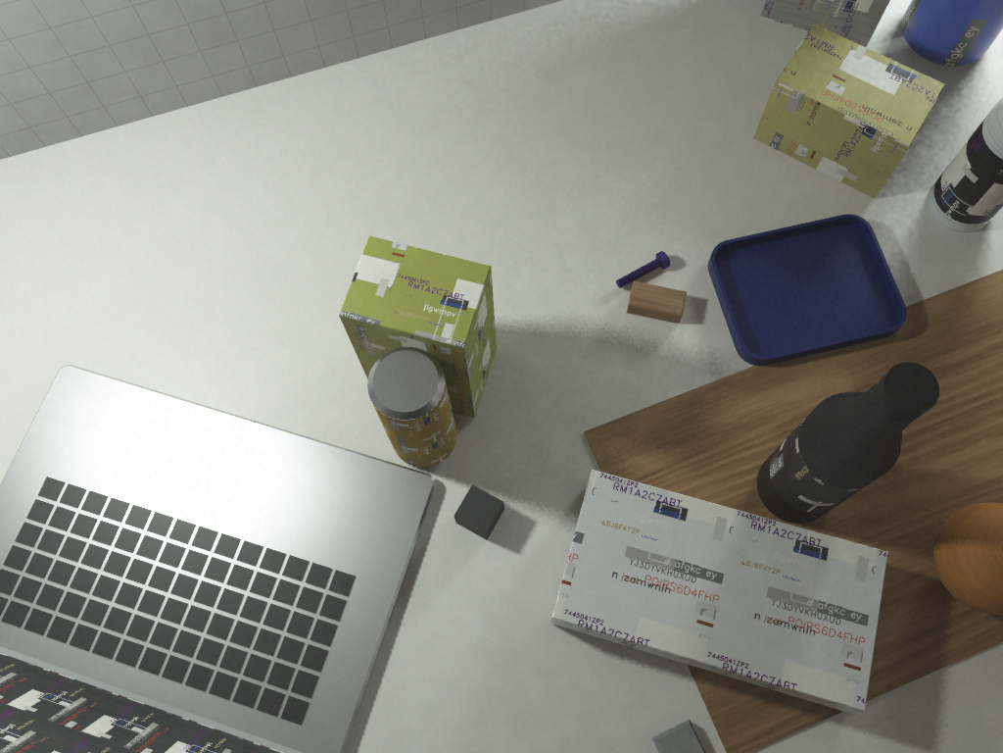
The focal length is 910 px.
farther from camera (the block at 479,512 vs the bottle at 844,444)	The block
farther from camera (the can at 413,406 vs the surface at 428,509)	The surface at 428,509
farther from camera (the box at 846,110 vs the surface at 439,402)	The box at 846,110
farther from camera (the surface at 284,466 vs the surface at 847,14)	The surface at 847,14
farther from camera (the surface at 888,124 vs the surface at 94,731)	The surface at 888,124
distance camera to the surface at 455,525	720 mm
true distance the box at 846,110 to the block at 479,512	445 mm
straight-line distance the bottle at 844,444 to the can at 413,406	277 mm
